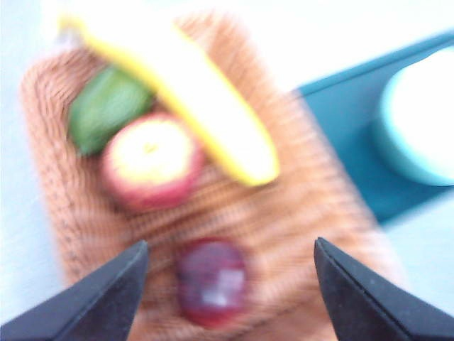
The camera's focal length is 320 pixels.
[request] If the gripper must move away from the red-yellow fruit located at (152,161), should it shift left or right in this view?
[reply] Right
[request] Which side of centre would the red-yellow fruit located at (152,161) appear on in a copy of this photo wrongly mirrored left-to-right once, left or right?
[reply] Right
